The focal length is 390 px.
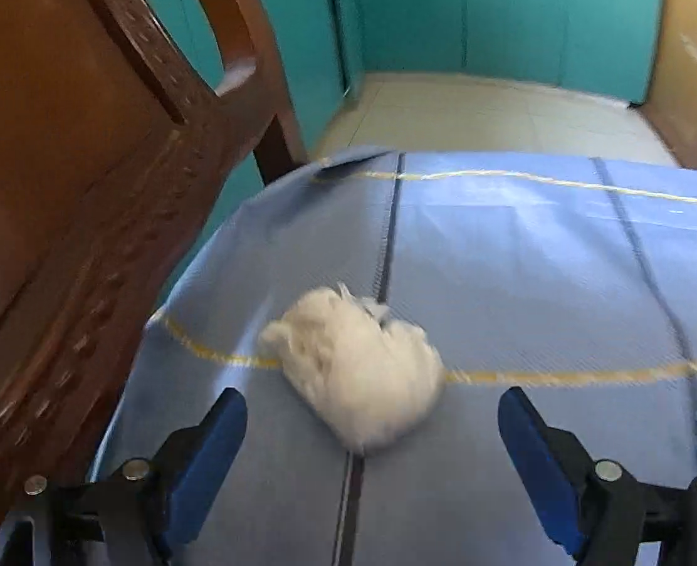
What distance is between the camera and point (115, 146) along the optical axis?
11.7 cm

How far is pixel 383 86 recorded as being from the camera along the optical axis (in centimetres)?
142.3

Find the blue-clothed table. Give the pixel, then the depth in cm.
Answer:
[511, 241], 20.7 cm

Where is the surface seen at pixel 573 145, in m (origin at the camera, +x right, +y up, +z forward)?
(0.732, 0.461, 1.049)

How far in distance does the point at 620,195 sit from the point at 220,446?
284 mm

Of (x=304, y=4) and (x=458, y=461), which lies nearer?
(x=458, y=461)

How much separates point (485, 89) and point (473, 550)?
1.59 meters

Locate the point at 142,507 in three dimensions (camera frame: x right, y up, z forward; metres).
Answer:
(-0.042, -0.045, 0.060)

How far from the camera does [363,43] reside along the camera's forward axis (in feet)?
4.47

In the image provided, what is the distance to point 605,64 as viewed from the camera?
3.718 feet

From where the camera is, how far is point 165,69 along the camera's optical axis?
5.31 inches

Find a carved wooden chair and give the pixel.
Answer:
[29,152]

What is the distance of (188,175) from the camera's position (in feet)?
0.50

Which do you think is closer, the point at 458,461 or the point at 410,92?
the point at 458,461

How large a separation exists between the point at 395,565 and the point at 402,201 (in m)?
0.21

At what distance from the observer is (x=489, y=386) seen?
6.07 inches

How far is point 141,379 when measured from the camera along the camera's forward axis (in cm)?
14.6

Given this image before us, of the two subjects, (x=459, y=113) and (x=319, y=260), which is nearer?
(x=319, y=260)

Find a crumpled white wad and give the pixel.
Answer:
[360, 368]

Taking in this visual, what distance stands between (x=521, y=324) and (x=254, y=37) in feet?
0.76
